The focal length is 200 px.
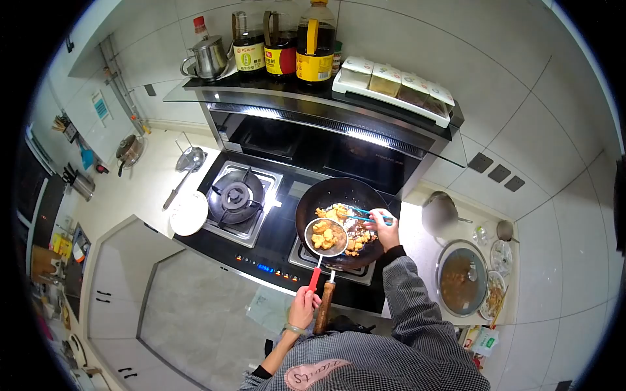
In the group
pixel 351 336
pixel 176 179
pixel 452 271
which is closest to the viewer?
pixel 351 336

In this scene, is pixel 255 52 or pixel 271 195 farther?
pixel 271 195

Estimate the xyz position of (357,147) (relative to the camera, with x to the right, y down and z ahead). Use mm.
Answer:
(148, -265, 868)

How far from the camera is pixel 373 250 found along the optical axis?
2.261 ft

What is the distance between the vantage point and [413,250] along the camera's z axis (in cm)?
74.5

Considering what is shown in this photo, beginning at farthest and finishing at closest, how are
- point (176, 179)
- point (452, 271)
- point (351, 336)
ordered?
point (176, 179), point (452, 271), point (351, 336)

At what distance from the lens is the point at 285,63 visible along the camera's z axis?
426mm

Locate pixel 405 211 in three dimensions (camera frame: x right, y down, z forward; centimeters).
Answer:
(35.3, 2.5, 81.8)

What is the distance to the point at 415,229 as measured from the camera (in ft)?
2.568

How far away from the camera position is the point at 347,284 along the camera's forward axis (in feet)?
2.845

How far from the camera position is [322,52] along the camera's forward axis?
1.179 ft

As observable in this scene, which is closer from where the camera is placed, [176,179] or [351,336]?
[351,336]

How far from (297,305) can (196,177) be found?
2.435 ft

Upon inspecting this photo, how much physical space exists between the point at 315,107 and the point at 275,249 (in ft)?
1.662

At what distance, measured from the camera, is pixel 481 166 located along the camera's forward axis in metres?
0.596

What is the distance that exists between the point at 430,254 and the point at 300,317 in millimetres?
597

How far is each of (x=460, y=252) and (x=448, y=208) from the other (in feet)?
0.646

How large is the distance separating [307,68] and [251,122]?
0.661 m

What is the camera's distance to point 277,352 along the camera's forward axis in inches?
14.60

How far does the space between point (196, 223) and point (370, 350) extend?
2.434 feet

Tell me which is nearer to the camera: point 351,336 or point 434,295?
point 351,336

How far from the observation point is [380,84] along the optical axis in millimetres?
398

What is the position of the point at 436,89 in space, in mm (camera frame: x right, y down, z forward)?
(273, -281, 369)
